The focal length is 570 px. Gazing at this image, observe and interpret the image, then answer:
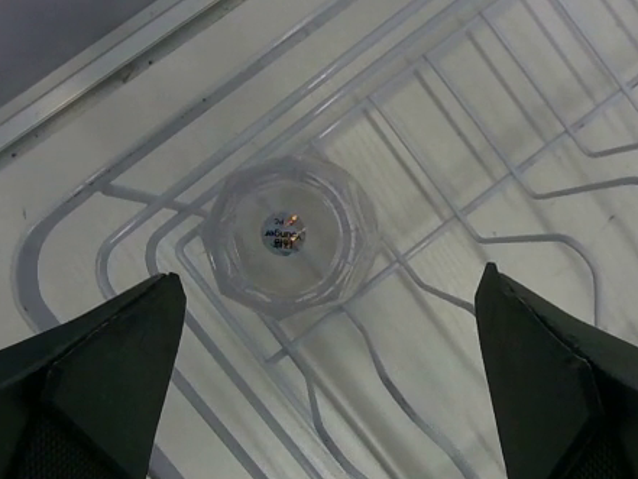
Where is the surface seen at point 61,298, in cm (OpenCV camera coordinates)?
(-11.8, 2.7, 26.7)

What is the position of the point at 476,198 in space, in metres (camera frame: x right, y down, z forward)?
(0.073, -0.019, 0.255)

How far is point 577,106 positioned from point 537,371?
0.198 m

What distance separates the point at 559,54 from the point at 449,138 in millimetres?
65

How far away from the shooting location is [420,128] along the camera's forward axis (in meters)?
0.257

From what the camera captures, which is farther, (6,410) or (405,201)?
(405,201)

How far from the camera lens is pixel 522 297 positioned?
11.7cm

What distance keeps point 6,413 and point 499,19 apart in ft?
0.813

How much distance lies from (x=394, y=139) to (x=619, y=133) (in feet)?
0.349

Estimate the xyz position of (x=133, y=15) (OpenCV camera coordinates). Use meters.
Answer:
(-0.087, -0.106, 0.269)

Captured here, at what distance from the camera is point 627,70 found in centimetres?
25.2

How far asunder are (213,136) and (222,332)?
90 millimetres

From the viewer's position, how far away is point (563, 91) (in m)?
0.253

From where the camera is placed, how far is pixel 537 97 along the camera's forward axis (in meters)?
0.254

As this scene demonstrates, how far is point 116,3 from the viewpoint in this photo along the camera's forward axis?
26.3 cm

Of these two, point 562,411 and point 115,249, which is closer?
point 562,411

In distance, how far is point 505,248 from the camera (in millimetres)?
258

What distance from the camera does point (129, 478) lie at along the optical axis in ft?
0.395

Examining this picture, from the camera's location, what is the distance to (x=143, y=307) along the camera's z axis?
0.422 ft

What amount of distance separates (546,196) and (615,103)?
2.21 inches

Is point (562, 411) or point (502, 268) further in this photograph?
point (502, 268)
